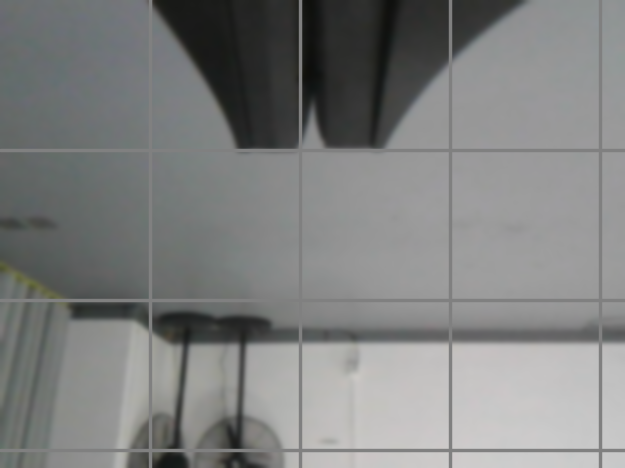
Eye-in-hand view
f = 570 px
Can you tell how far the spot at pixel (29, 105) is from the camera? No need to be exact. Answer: About 1.7 meters.
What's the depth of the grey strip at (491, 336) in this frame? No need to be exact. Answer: About 4.1 meters.
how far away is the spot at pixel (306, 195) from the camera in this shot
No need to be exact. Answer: About 2.2 meters.
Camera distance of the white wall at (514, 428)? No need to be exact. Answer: About 3.8 meters.
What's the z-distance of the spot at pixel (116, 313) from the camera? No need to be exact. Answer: About 3.6 meters.
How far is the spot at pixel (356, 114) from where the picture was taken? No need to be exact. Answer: About 0.1 meters.
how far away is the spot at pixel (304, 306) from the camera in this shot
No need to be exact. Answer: About 3.6 meters.
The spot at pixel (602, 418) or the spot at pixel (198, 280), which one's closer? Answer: The spot at pixel (198, 280).
